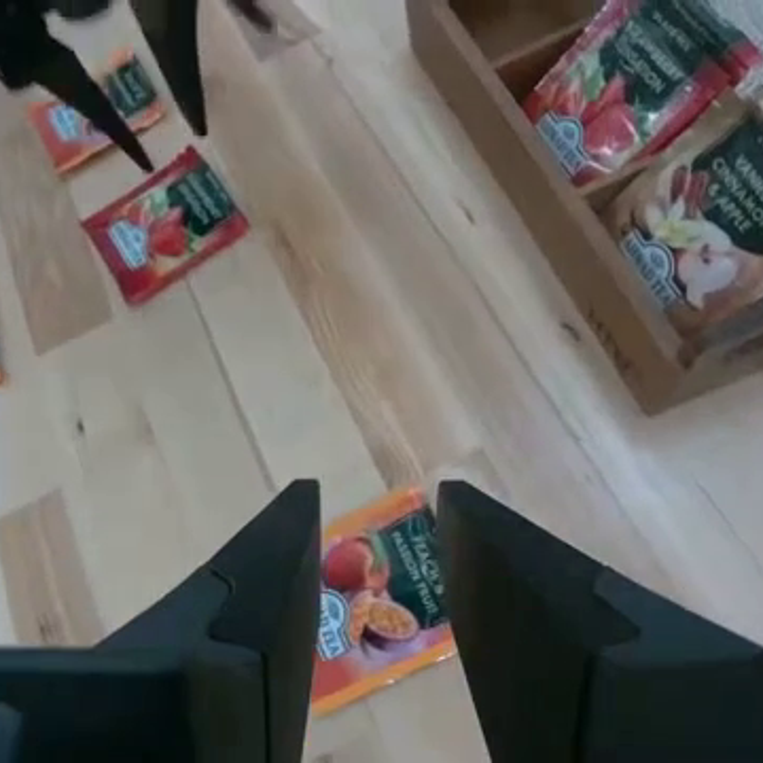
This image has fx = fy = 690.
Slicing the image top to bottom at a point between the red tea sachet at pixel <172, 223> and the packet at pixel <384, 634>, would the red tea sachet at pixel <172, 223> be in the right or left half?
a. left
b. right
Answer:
a
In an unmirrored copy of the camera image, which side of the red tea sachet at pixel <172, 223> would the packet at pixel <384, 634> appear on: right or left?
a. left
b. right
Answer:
b
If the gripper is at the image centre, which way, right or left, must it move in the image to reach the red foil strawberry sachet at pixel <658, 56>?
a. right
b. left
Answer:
a
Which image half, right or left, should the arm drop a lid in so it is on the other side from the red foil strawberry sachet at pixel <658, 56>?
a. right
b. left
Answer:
b
